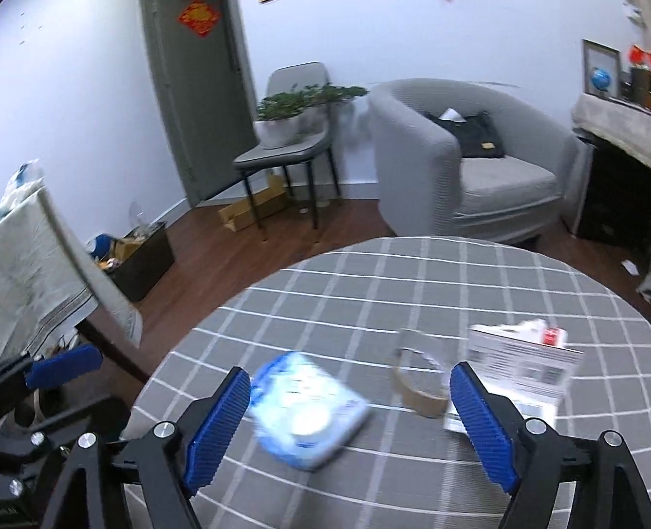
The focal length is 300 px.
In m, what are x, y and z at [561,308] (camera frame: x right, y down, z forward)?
(0.203, 0.034, 0.198)

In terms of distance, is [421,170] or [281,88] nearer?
[421,170]

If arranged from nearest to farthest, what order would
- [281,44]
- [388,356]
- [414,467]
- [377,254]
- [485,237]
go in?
1. [414,467]
2. [388,356]
3. [377,254]
4. [485,237]
5. [281,44]

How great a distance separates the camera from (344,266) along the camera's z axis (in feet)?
0.99

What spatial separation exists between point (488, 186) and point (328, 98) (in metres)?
0.83

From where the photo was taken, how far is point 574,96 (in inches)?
35.15

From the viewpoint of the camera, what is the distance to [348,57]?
124.4cm

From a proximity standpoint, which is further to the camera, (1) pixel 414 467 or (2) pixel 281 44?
(2) pixel 281 44

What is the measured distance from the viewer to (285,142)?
1.30 meters

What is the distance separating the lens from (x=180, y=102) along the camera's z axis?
1890mm

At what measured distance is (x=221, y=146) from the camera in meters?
2.32

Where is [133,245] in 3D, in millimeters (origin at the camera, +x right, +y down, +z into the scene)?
(-972, -113, 1283)

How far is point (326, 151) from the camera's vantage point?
148.0cm

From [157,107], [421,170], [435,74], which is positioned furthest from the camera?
[157,107]

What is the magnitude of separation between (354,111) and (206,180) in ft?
4.72

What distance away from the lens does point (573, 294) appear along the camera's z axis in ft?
0.68

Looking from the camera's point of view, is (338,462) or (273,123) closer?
(338,462)

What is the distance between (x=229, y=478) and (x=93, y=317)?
1.69 meters

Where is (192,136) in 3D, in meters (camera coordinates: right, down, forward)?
(-1.083, -1.039, 2.084)

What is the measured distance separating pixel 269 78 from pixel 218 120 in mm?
1041

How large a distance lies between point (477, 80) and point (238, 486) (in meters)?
1.58

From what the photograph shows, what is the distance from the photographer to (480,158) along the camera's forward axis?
3.271ft

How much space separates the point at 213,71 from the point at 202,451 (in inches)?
107.15
